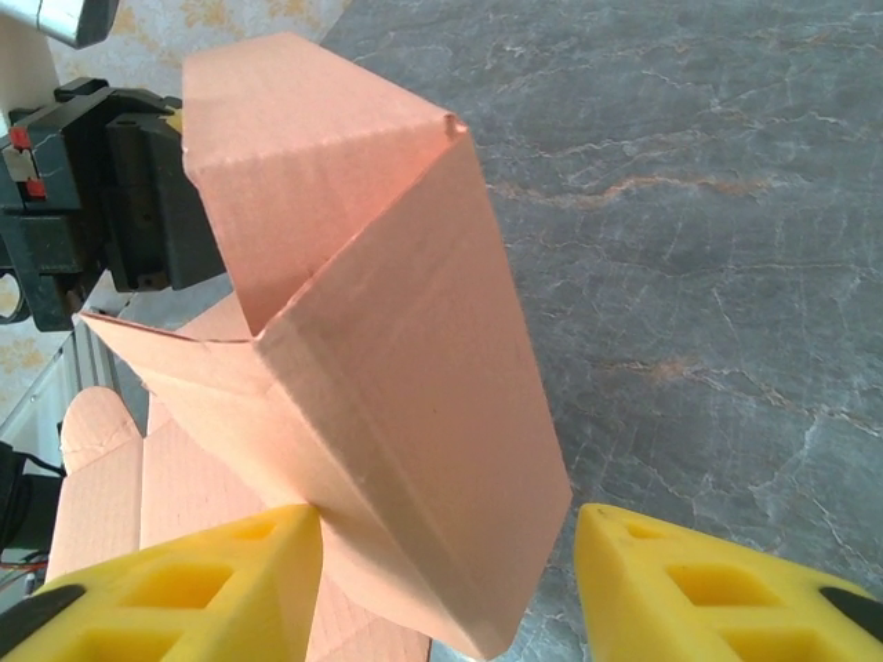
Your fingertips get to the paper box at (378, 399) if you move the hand 1.0 centimetres left, 3.2 centimetres up and 0.7 centimetres back.
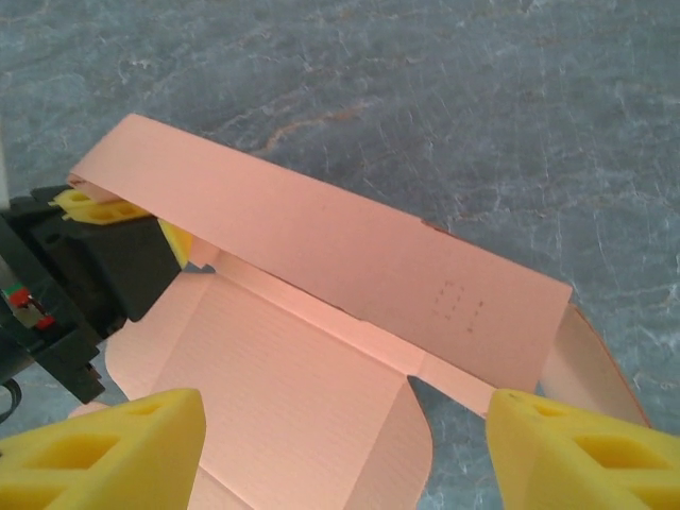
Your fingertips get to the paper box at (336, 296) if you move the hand 0.3 centimetres left, 0.7 centimetres up and 3.6 centimetres forward.
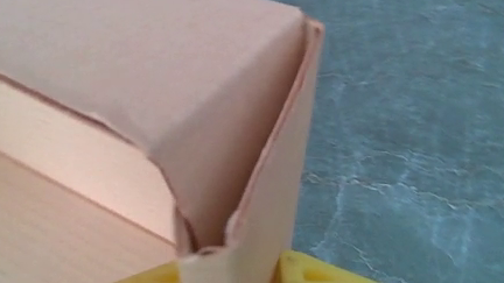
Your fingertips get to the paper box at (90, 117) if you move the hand 2.2 centimetres left, 4.2 centimetres up and 1.2 centimetres back.
